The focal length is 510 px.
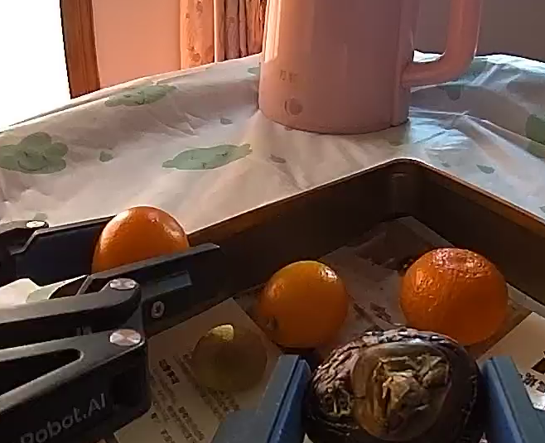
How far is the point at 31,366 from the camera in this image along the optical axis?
0.303 feet

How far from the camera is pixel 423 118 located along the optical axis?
1.442 ft

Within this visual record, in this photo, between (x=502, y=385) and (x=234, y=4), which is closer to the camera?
(x=502, y=385)

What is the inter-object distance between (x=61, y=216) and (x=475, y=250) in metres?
0.26

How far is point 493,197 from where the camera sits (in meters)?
0.23

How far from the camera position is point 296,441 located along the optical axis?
0.334ft

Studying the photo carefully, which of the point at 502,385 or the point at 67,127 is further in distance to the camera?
the point at 67,127

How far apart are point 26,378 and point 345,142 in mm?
342

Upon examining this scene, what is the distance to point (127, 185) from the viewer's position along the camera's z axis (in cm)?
35.7

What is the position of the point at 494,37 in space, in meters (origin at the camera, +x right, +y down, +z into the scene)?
(0.617, -0.542, 1.297)

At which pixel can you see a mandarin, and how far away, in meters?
(454, 296), 0.187 meters

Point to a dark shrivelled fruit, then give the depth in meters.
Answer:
[394,413], 0.095 meters

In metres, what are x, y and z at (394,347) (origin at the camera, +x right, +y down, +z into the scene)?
(0.026, 0.028, 0.108)

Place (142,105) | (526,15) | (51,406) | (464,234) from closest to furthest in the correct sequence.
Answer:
(51,406) < (464,234) < (142,105) < (526,15)

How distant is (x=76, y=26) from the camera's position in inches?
38.11

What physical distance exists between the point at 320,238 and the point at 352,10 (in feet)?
0.70

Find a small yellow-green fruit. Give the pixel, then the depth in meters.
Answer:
(229, 354), 0.186 meters

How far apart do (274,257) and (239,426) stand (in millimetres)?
157

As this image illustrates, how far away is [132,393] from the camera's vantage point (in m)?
0.10

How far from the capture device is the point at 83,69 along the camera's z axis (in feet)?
3.34
